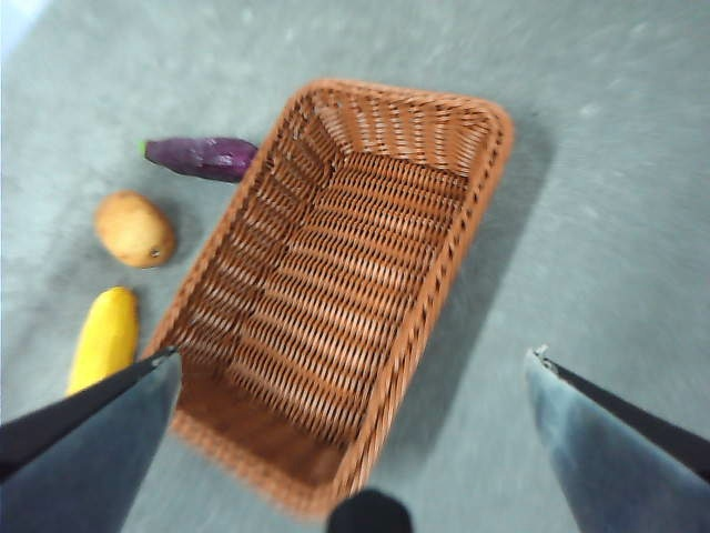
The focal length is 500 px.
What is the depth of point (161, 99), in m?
0.58
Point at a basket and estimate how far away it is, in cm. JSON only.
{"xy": [343, 278], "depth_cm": 39.4}
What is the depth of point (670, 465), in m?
0.08
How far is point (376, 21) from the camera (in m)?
0.51
